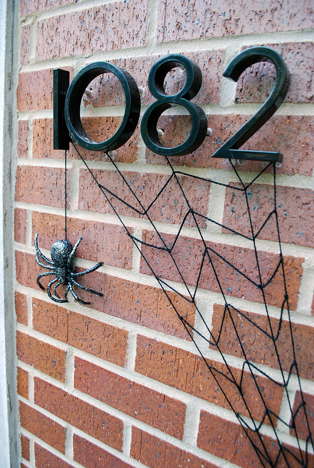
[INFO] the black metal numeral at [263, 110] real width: 0.062 m
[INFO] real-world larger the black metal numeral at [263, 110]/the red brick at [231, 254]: the red brick
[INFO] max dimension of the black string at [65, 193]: 0.127 m
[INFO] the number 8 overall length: 0.110 m
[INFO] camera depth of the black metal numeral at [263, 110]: 0.399 m
